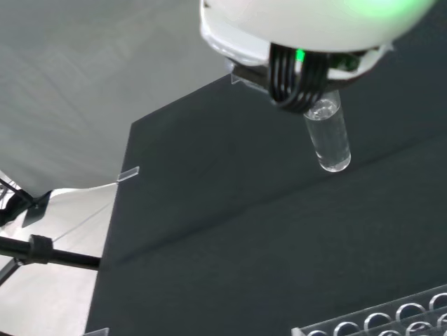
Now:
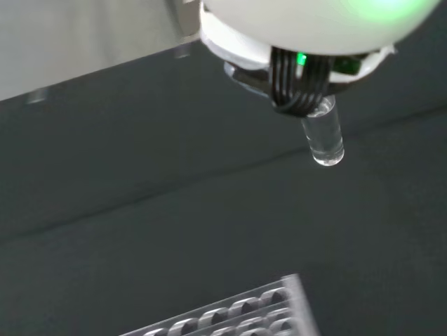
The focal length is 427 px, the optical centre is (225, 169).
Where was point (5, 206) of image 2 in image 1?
[241, 177]
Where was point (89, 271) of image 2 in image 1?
[346, 232]
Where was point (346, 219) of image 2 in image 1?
out of view
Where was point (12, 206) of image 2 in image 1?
[248, 176]
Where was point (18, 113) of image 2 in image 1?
[229, 93]
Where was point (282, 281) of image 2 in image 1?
out of view
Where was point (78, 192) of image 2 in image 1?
[311, 158]
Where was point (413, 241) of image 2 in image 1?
out of view
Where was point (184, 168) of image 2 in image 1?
[428, 120]
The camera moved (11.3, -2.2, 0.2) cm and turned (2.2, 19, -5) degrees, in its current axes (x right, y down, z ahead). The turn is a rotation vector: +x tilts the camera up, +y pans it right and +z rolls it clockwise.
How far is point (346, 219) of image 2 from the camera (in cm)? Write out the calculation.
Match in image 1: out of view, so can't triangulate
Depth ~ 44.7 cm
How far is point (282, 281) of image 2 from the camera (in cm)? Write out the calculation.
Match in image 1: out of view, so can't triangulate
Depth ~ 41.3 cm
